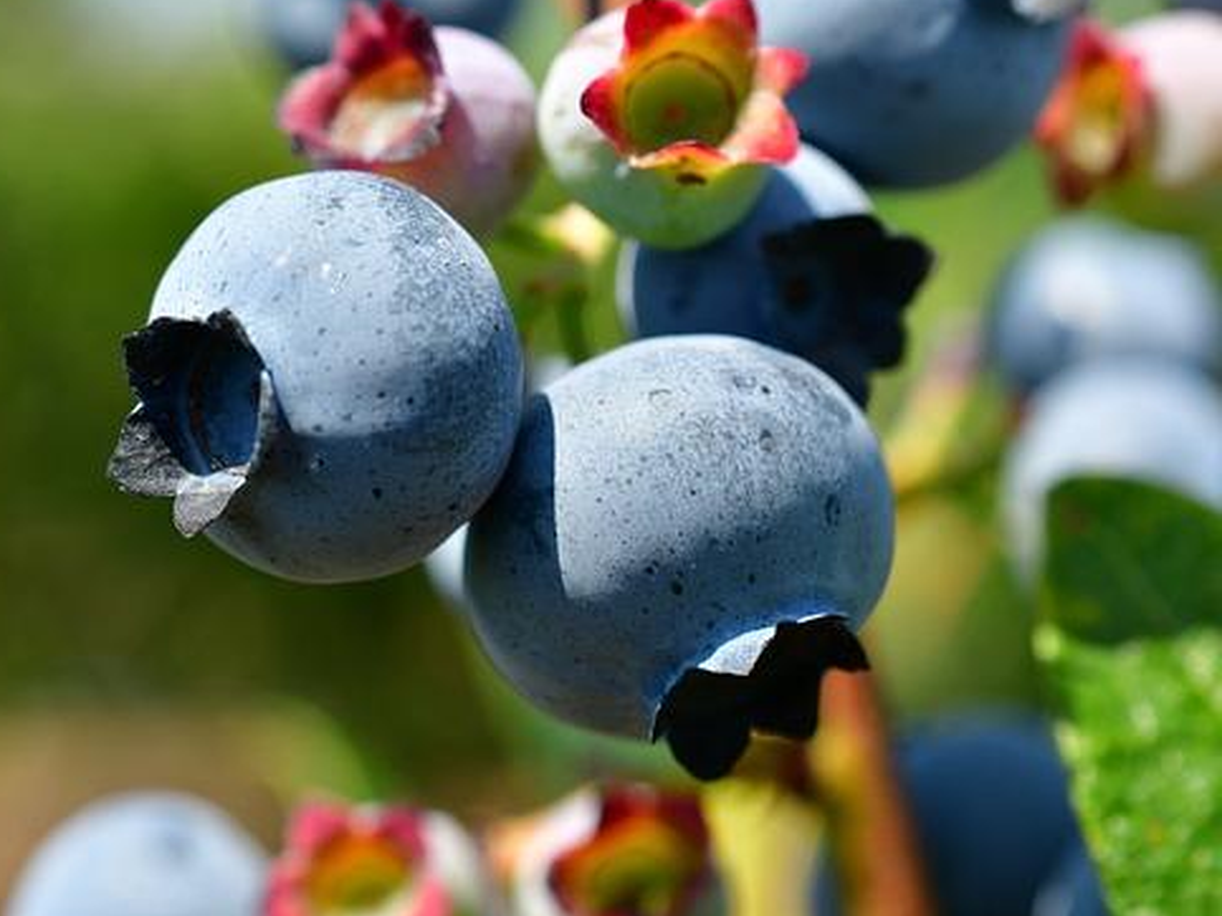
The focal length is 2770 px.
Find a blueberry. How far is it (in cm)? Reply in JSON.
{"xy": [681, 545], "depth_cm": 9.4}
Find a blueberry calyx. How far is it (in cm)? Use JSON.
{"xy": [193, 416], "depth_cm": 9.3}
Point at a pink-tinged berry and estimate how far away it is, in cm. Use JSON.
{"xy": [669, 117], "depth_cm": 10.4}
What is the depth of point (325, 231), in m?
0.09
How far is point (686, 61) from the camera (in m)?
0.10
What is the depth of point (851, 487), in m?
0.10
